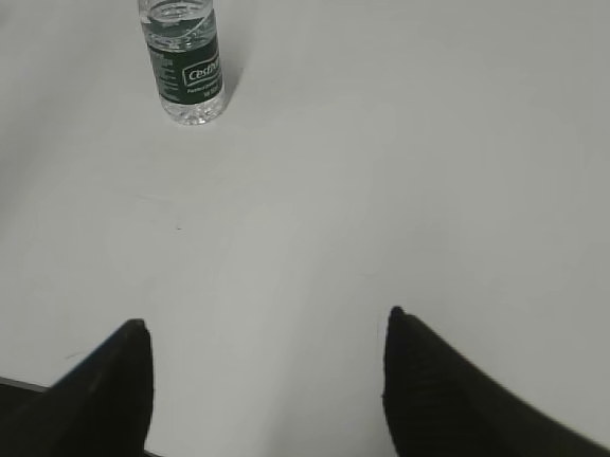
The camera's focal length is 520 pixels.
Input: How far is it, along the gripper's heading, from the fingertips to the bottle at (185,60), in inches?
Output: approximately 13.8 inches
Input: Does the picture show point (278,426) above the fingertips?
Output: no
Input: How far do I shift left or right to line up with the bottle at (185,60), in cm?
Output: 6.1 centimetres left
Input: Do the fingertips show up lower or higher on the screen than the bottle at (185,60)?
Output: lower
